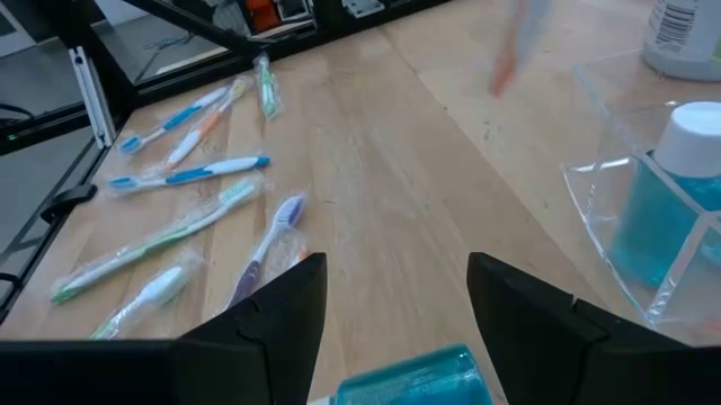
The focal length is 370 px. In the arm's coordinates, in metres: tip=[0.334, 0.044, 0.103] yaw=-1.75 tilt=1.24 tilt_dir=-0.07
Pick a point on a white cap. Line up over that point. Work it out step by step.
White cap: at (692, 140)
Going straight down, the gripper lands at: (441, 386)
Offset right in the picture ≈ 0.111 m
Offset up in the picture ≈ 0.045 m
Picture right, in the arm's axes = (cos(yaw), sin(yaw)) = (cos(-1.75), sin(-1.75)) = (-0.178, -0.984)
Picture up, in the arm's axes = (-sin(yaw), cos(yaw)) = (0.984, -0.178)
Move = offset right · picture right + offset up · picture up = 0.111 · (-0.178, -0.984) + 0.045 · (0.984, -0.178) = (0.025, -0.117) m
New position = tip + move = (0.334, 0.044) + (0.025, -0.117) = (0.359, -0.073) m
Distance to move = √(0.025² + (-0.117)²) = 0.120 m
Lined up before moving (within 0.02 m)? 0.120 ≥ 0.02, so no
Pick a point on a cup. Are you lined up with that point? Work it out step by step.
Cup: at (631, 225)
Going straight down, the gripper lands at: (441, 386)
Offset right in the picture ≈ 0.106 m
Offset up in the picture ≈ 0.059 m
Picture right, in the arm's axes = (cos(yaw), sin(yaw)) = (cos(-1.75), sin(-1.75)) = (-0.178, -0.984)
Picture up, in the arm's axes = (-sin(yaw), cos(yaw)) = (0.984, -0.178)
Move = offset right · picture right + offset up · picture up = 0.106 · (-0.178, -0.984) + 0.059 · (0.984, -0.178) = (0.039, -0.115) m
New position = tip + move = (0.334, 0.044) + (0.039, -0.115) = (0.373, -0.071) m
Distance to move = √(0.039² + (-0.115)²) = 0.121 m
Lined up (within 0.02 m)? 0.121 ≥ 0.02, so no
